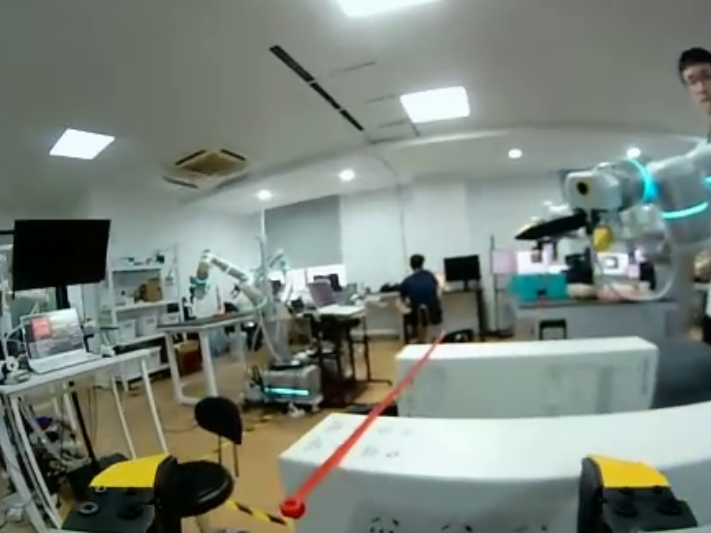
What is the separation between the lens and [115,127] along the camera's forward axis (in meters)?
2.499

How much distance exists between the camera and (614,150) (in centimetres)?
361.0

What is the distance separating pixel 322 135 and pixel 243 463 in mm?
3334

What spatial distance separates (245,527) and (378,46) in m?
2.992

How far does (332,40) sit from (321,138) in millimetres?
1787

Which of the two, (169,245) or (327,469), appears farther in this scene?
(169,245)

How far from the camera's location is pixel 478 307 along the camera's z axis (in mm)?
4663

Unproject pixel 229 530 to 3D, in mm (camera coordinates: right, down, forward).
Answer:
(-557, 1058, 1061)

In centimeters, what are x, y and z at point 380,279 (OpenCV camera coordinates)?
(40.6, 21.7, 575.6)

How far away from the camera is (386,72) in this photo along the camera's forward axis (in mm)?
2578

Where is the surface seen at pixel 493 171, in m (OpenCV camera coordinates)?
(2.117, -1.550, 5.038)

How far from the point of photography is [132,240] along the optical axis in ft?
13.556

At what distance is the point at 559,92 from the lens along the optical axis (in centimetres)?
266.7

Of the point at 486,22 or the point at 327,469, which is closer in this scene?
the point at 327,469

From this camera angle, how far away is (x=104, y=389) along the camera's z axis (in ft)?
11.057

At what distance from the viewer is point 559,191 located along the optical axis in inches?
183.75

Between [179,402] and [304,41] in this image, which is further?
[179,402]

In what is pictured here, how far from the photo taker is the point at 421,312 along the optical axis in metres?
3.941

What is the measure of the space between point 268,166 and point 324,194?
150.9 cm

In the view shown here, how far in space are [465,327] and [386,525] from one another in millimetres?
4885

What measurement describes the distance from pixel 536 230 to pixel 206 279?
2.655m

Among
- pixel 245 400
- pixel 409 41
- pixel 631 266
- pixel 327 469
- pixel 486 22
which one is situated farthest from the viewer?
pixel 631 266

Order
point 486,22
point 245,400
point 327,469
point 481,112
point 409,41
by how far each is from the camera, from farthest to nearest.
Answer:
1. point 481,112
2. point 245,400
3. point 409,41
4. point 486,22
5. point 327,469
